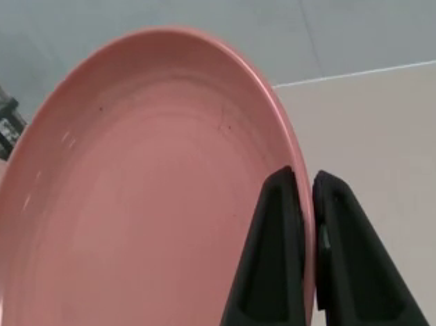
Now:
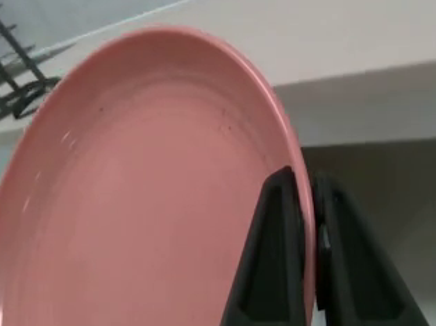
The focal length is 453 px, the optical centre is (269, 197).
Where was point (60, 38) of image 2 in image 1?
hidden
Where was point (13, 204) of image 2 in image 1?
moved
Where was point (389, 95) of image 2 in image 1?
out of view
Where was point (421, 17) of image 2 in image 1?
out of view
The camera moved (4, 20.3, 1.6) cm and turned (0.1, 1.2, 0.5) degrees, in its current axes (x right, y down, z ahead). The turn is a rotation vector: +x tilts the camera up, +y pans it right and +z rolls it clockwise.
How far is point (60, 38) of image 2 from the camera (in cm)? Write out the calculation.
In image 1: hidden, so can't triangulate
Depth by eye ≈ 131.0 cm
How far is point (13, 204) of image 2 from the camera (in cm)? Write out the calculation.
In image 1: it moved, so can't triangulate
Depth by eye ≈ 18.3 cm
